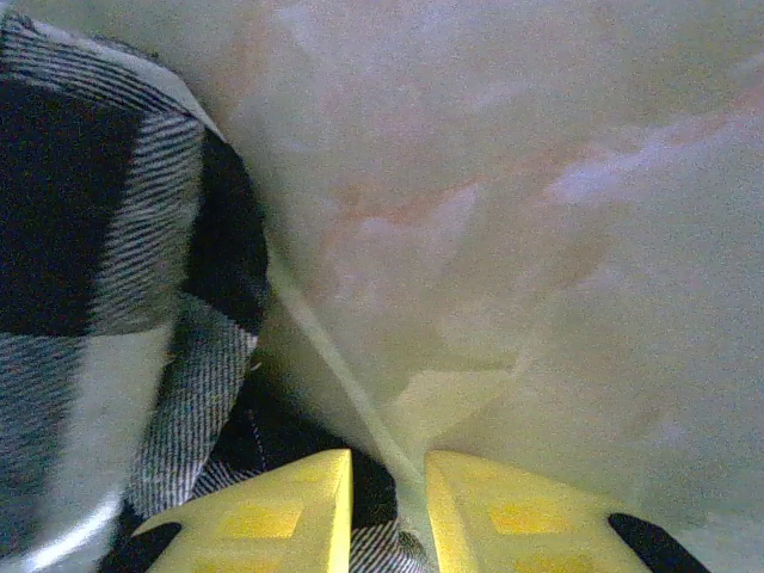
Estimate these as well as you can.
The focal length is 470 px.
**What's the lateral misalignment of the cloth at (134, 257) relative to the jaws (inches)? Return JSON. Use signs: + is left.**
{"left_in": 1.6}

**In image space from the wrist cam, does the gripper go up or down toward the cloth? Return JSON.**
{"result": "up"}

